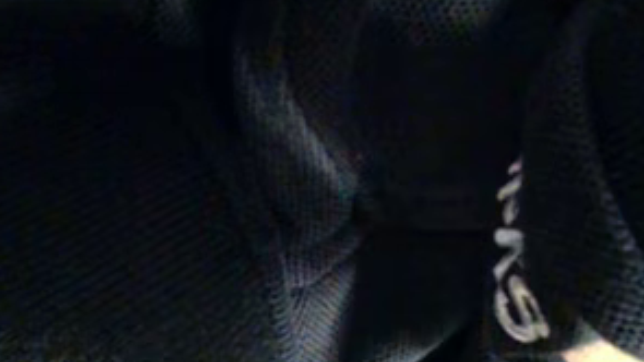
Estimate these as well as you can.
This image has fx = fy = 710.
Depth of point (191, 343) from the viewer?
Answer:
7.7 cm from the camera.
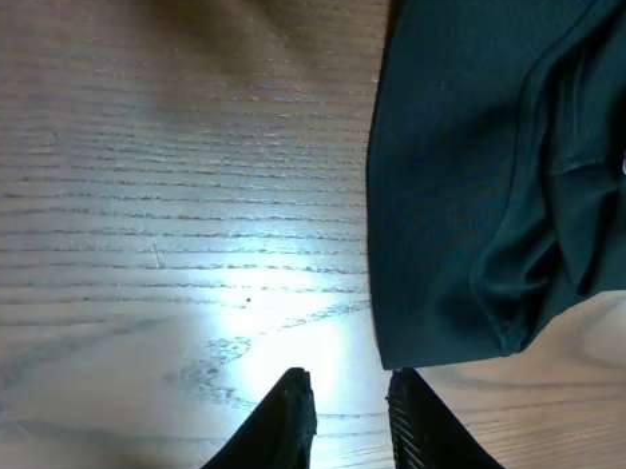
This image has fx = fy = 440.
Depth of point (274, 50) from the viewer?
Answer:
15.5 cm from the camera.
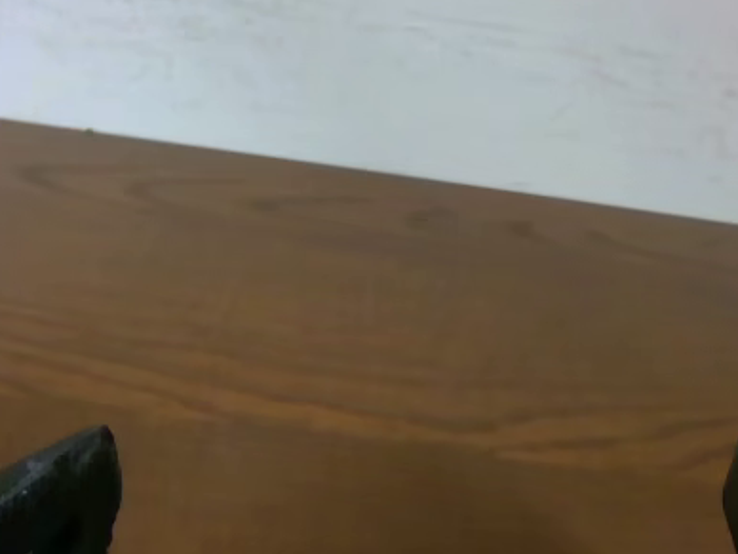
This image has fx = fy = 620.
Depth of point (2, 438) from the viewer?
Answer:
30.8 cm from the camera.
